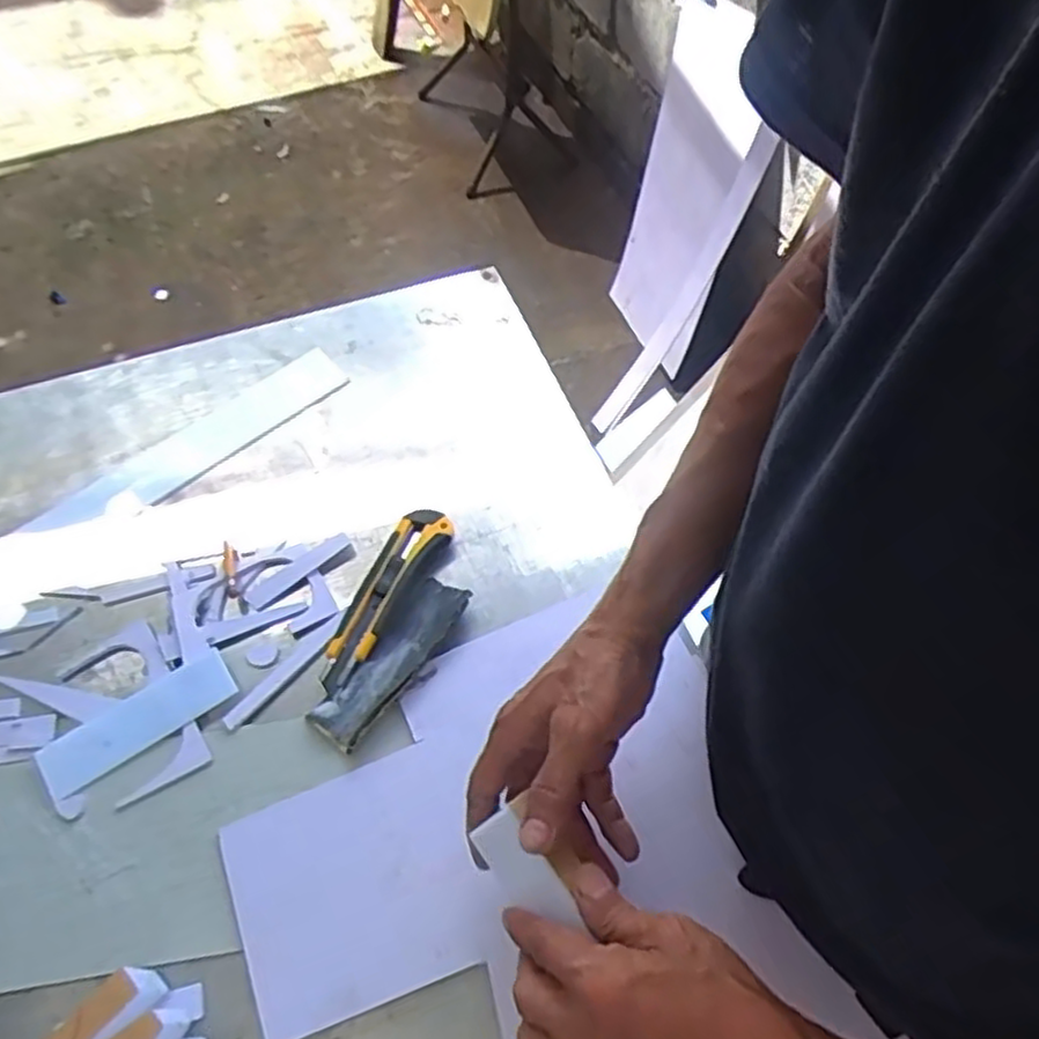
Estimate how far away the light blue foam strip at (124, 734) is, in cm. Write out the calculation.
Opposite edges: (44, 782), (227, 666)
True size across the line of sight ≈ 15.0 cm
Apparent size = √((227 - 44)² + (782 - 666)²) = 217 px
Focal length ≈ 790 px
Distance from the camera = focal length · true size / apparent size = 790 · 15.0 / 217 = 54.6 cm
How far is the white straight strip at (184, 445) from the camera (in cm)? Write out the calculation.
Opposite edges: (40, 532), (331, 358)
True size across the line of sight ≈ 29.2 cm
Apparent size = √((331 - 40)² + (532 - 358)²) = 339 px
Distance from the camera = focal length · true size / apparent size = 790 · 29.2 / 339 = 68.0 cm
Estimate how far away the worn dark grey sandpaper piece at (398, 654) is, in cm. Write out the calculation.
Opposite edges: (457, 588), (327, 738)
True size across the line of sight ≈ 14.1 cm
Apparent size = √((457 - 327)² + (738 - 588)²) = 198 px
Distance from the camera = focal length · true size / apparent size = 790 · 14.1 / 198 = 56.3 cm
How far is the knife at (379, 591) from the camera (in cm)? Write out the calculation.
Opposite edges: (438, 511), (323, 684)
True size across the line of sight ≈ 15.6 cm
Apparent size = √((438 - 323)² + (684 - 511)²) = 208 px
Distance from the camera = focal length · true size / apparent size = 790 · 15.6 / 208 = 59.2 cm
